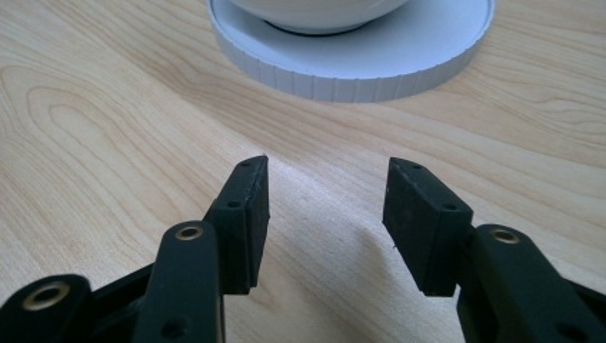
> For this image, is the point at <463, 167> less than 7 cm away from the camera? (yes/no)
no
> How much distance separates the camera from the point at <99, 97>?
16.1 cm
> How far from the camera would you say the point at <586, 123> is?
14.5 cm
